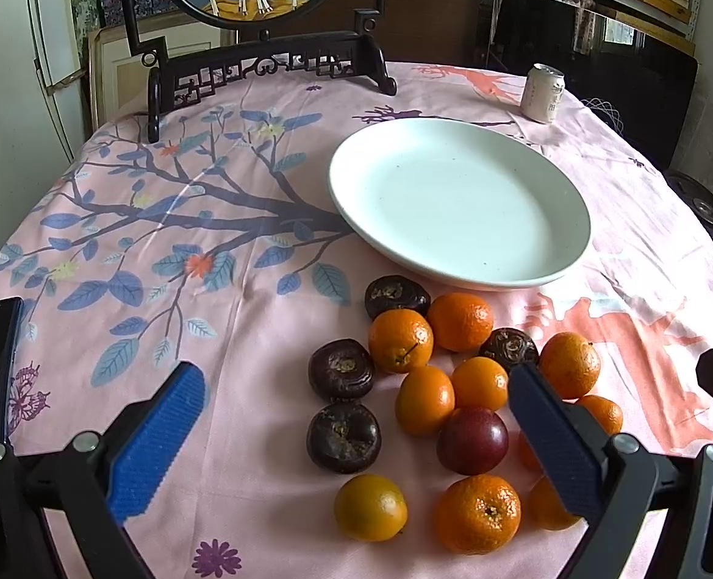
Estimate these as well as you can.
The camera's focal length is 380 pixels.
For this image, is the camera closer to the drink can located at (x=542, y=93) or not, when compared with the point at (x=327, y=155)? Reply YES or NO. NO.
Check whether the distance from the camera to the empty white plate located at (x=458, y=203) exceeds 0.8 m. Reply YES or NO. NO.
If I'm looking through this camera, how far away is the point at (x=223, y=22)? 0.411 m.
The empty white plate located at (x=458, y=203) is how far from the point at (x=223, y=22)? 0.419 m.
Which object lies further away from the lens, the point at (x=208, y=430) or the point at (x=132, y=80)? The point at (x=132, y=80).
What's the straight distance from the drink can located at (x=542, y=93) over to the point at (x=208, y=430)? 0.609 m.
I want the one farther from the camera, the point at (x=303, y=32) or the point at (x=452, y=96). The point at (x=303, y=32).
